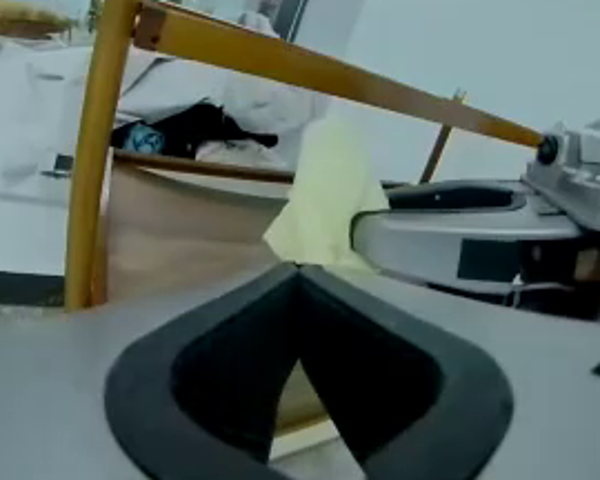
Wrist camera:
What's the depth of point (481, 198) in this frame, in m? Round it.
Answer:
0.19 m
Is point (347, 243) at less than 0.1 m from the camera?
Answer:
no
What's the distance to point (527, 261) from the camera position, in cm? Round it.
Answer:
14 cm
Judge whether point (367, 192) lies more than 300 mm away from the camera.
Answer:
no
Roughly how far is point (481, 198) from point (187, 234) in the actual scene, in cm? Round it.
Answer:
31 cm
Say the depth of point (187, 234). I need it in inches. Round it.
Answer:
15 in
